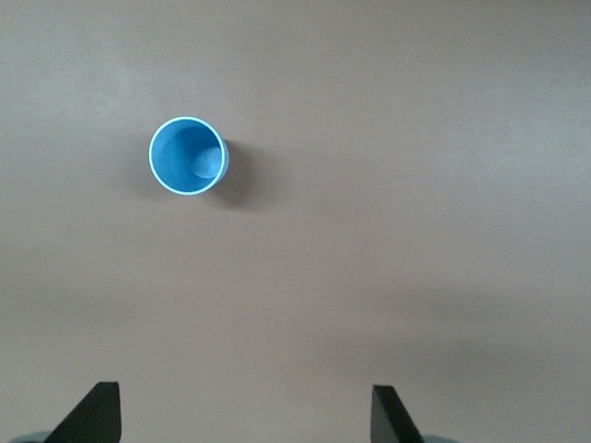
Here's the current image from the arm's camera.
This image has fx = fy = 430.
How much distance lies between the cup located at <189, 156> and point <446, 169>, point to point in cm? 32.2 centimeters
